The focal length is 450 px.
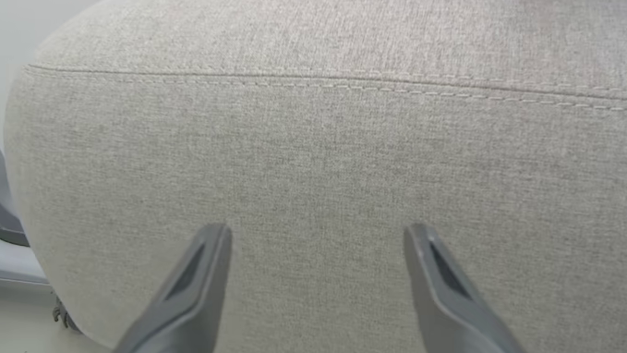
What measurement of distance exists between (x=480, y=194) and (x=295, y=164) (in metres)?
0.09

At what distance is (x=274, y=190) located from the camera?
0.730 feet

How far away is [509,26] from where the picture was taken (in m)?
0.21

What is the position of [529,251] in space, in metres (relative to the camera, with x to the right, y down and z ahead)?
(0.096, 0.033, 0.194)

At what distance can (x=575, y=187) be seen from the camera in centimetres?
18.1

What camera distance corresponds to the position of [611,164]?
17.7 cm

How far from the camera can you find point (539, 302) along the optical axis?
20.3 centimetres

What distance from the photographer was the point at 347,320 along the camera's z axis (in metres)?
0.25

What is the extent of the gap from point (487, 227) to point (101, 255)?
0.762 ft

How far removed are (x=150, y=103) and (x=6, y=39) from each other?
46.2cm

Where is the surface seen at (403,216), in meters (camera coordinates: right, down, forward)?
(0.042, 0.019, 0.206)

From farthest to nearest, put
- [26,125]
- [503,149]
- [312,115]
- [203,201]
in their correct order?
[26,125] → [203,201] → [312,115] → [503,149]

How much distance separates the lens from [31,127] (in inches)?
10.86

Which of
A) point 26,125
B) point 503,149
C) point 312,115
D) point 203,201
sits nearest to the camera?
point 503,149

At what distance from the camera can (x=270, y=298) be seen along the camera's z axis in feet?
0.84

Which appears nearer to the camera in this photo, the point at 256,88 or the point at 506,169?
the point at 506,169

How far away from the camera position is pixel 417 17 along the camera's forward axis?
222 millimetres

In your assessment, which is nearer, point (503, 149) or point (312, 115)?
point (503, 149)

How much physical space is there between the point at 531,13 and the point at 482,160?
0.08 m

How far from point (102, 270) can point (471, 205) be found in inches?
9.25

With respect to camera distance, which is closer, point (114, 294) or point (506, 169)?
point (506, 169)

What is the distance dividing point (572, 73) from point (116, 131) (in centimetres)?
22.4

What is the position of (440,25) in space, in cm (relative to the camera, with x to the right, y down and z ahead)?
(6.1, -7.2, 21.5)
